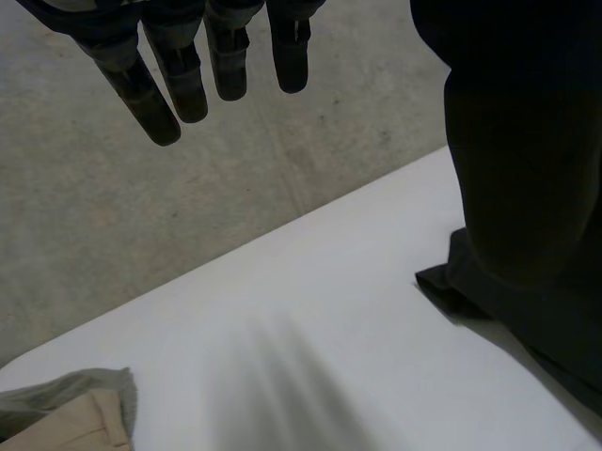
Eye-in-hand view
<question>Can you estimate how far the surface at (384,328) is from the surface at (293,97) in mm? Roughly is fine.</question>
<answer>The distance is about 435 mm.</answer>
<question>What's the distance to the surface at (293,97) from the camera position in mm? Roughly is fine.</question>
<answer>It's about 612 mm away.</answer>
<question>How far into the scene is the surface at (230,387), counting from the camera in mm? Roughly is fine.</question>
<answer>I'd estimate 314 mm.</answer>
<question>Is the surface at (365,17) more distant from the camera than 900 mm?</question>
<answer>No.</answer>
